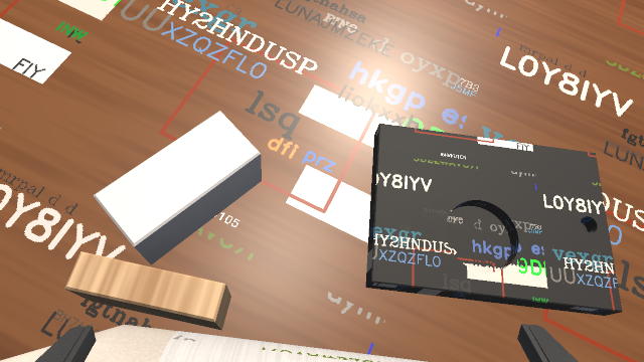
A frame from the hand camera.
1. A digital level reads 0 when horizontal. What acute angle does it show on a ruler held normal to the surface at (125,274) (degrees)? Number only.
90
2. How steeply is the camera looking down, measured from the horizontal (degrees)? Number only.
65
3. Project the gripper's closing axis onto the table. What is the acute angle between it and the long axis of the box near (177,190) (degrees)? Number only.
43
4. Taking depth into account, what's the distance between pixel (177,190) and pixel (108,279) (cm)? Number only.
3.8
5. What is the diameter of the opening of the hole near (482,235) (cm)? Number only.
3.1
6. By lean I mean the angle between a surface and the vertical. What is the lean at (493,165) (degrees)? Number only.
90
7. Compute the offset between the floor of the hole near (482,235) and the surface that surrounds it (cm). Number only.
0.7
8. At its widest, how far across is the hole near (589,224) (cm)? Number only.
0.7
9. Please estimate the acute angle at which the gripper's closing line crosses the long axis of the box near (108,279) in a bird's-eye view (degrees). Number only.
12
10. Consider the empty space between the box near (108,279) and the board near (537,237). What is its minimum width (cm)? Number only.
5.4
